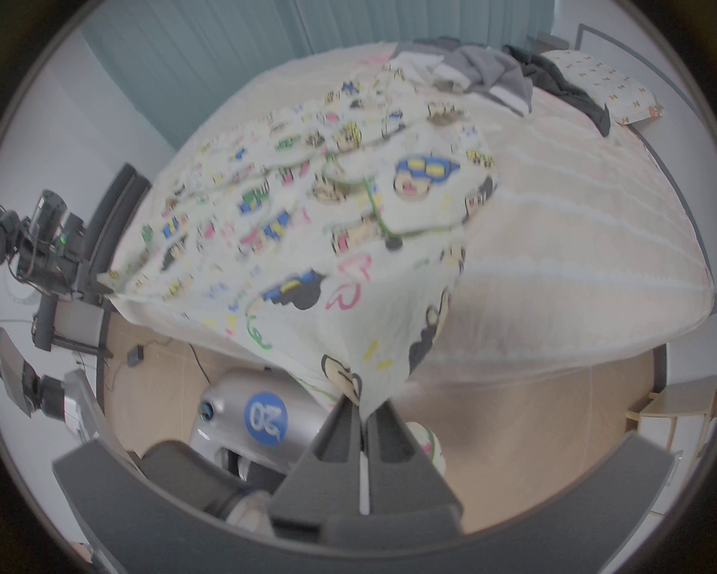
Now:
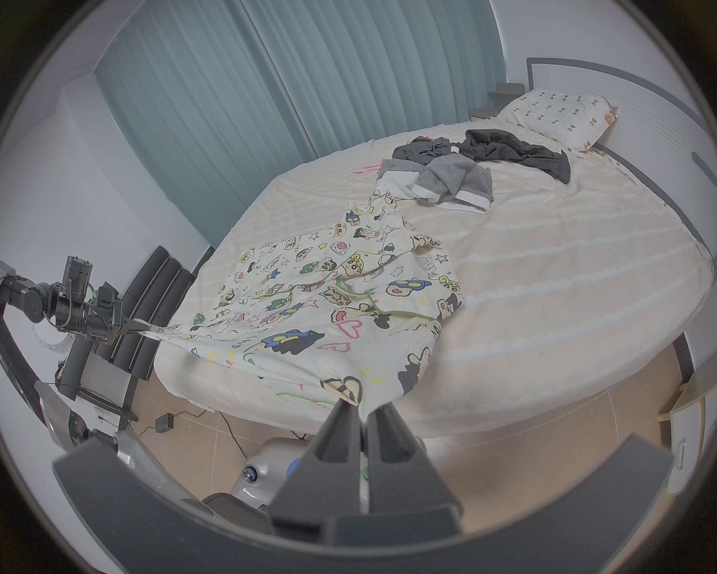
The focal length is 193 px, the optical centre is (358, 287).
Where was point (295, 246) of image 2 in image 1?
[269, 120]
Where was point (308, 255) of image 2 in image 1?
[287, 129]
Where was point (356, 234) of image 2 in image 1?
[353, 105]
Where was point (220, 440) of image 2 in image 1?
[187, 366]
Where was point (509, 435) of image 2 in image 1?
[489, 384]
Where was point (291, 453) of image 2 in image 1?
[252, 386]
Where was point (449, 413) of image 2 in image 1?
[471, 354]
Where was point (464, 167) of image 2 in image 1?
[503, 63]
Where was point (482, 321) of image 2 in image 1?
[528, 225]
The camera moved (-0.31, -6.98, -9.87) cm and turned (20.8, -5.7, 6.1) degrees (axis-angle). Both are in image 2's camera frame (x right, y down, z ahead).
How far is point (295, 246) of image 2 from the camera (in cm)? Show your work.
Match in image 1: (269, 120)
Lens distortion: too large to triangulate
Estimated depth ≈ 50.6 cm
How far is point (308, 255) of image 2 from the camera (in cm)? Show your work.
Match in image 1: (287, 129)
Lens distortion: too large to triangulate
Estimated depth ≈ 46.3 cm
